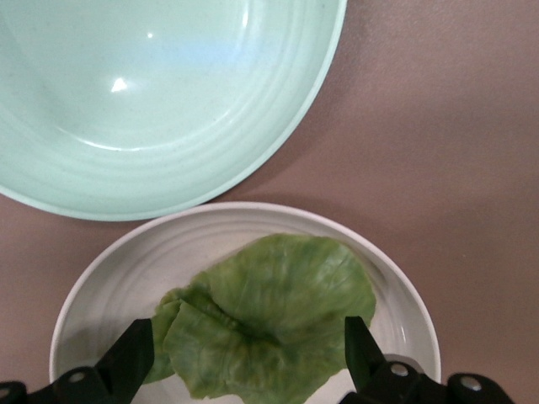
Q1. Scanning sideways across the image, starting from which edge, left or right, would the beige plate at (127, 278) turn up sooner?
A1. left

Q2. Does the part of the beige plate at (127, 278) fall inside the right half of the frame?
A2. no

